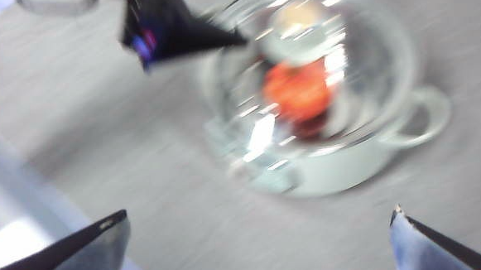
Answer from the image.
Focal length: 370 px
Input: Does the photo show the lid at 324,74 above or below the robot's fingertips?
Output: Above.
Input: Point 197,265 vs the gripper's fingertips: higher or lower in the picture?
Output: Lower.
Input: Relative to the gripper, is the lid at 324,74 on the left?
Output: nope
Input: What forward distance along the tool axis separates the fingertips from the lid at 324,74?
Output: Approximately 0.319m.
